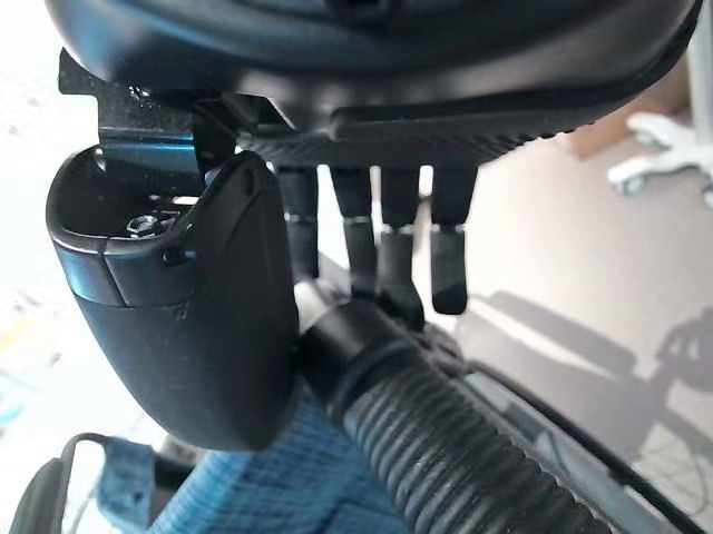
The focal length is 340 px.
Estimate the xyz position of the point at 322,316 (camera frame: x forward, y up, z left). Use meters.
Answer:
(0.088, -0.010, 0.009)

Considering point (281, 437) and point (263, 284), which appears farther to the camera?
point (281, 437)

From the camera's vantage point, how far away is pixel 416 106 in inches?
1.88

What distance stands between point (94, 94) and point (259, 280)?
39mm

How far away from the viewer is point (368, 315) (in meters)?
0.086

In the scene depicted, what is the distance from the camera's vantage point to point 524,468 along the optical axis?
0.211ft

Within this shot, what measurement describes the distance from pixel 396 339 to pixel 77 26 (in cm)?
7.6

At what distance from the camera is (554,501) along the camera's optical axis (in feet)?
0.200

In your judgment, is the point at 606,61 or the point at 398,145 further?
the point at 398,145

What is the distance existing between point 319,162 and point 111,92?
0.037 m

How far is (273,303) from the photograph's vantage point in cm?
7.2

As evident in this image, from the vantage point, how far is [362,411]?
75mm

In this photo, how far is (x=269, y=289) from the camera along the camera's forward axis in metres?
0.070

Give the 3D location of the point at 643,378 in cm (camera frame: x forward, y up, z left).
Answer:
(64.9, -19.4, -55.7)

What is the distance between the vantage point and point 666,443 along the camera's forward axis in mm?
577

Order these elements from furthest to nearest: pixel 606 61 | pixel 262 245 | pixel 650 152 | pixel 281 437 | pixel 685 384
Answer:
pixel 650 152 → pixel 685 384 → pixel 281 437 → pixel 262 245 → pixel 606 61

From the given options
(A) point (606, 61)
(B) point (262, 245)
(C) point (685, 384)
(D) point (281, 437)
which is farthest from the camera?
(C) point (685, 384)

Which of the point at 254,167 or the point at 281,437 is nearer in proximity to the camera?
the point at 254,167

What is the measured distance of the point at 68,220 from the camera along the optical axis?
0.173 ft

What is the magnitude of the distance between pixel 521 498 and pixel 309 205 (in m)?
0.104

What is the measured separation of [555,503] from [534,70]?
0.237ft

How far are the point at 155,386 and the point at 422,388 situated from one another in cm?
5.6

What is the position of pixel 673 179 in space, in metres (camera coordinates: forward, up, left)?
(0.829, 0.247, -0.790)
